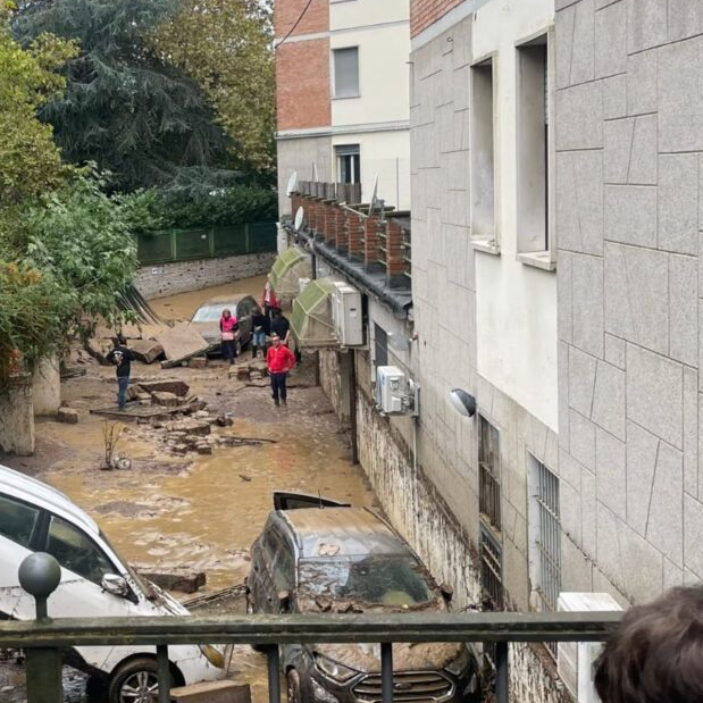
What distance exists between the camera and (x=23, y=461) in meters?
23.9

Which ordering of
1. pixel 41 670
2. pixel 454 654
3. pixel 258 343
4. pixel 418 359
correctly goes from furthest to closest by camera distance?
1. pixel 258 343
2. pixel 418 359
3. pixel 454 654
4. pixel 41 670

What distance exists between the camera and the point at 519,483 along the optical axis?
11.3 m

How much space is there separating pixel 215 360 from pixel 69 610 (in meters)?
24.1

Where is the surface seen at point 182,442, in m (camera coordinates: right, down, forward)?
(-3.40, 1.82, 25.90)

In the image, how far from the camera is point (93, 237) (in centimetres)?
2626

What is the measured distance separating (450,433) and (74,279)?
13126 millimetres

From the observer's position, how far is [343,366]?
2684 cm

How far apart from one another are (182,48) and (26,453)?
89.3ft

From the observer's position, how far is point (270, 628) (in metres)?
2.39

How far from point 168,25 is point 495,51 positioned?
125ft

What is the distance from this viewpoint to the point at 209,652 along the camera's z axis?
44.5 feet

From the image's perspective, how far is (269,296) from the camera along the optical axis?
1415 inches

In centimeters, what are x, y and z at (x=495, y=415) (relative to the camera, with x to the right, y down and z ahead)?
(132, 59, 1218)

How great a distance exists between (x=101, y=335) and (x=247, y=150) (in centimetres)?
1355

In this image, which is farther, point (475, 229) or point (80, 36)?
point (80, 36)

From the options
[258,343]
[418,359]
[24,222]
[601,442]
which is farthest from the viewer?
[258,343]

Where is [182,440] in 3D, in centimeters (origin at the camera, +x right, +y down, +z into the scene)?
(-342, 179, 2606)

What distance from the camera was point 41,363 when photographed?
26.4m

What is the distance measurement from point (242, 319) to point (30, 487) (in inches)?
984

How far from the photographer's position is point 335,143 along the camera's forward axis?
132 ft

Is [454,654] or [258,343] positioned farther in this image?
[258,343]

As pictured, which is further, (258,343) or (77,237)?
(258,343)
